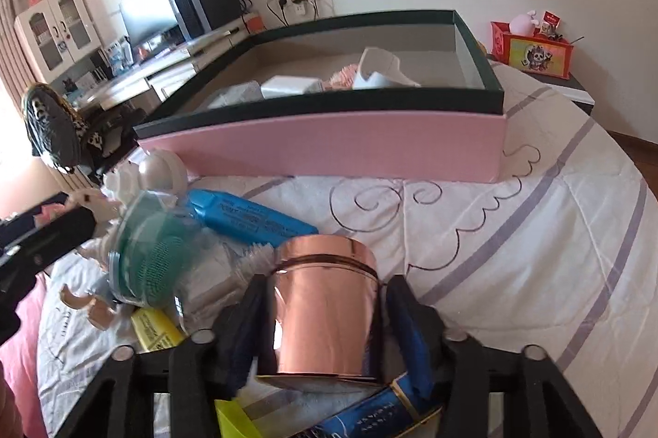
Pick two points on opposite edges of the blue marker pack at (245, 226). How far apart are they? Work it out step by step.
Actual size ≈ 2.5 cm
Edge pixels: (240, 243), (255, 202)
Size in the image = √((255 - 240)² + (243 - 202)²) = 44 px
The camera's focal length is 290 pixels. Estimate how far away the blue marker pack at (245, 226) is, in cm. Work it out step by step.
Depth = focal length × actual size / size in the image = 290 × 2.5 / 44 = 16.5 cm
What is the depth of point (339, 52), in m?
0.33
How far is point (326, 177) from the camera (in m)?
0.18
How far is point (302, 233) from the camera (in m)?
0.15
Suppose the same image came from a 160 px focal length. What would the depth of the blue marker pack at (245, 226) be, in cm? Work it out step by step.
Depth = focal length × actual size / size in the image = 160 × 2.5 / 44 = 9.1 cm
